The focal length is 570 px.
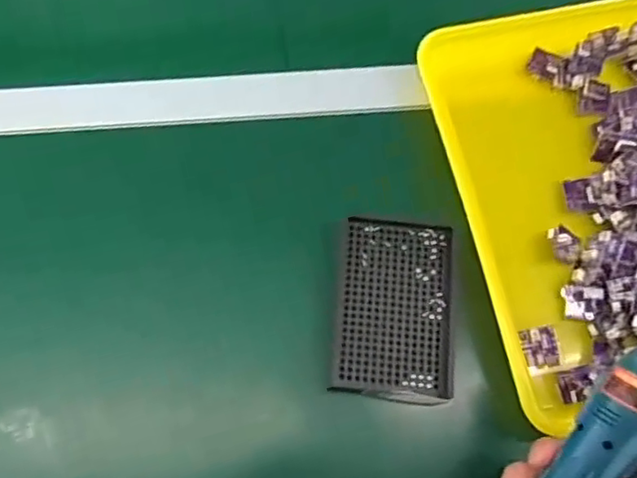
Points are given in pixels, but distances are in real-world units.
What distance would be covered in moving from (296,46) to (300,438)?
1.283 m

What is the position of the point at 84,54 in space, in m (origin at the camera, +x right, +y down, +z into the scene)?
(-0.398, -0.302, 0.971)

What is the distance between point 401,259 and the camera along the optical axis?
0.456 metres

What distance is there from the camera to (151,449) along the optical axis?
0.494 m

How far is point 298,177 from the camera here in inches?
20.13

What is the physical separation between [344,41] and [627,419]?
4.849 ft

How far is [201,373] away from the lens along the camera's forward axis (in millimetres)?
522

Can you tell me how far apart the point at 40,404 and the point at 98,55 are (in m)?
0.696

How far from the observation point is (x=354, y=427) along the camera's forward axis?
49.3cm

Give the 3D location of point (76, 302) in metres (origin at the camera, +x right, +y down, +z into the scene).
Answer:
(-0.226, 0.059, 0.501)

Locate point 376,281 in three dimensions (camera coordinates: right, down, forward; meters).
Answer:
(0.042, 0.035, 0.447)

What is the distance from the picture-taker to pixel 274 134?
510mm

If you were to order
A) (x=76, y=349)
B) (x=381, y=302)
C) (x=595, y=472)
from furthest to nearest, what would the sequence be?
(x=76, y=349)
(x=381, y=302)
(x=595, y=472)

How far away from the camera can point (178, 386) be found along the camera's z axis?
51.7 centimetres

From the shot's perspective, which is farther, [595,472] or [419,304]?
[419,304]

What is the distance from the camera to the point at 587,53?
527 mm

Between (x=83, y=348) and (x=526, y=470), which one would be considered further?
(x=83, y=348)

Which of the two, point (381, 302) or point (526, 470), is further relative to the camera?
point (381, 302)

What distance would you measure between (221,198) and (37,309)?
196 millimetres

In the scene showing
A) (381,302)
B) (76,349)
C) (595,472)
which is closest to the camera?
(595,472)

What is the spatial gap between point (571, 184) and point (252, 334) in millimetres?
296

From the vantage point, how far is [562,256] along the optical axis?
482 mm

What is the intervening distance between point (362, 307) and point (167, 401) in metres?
0.216
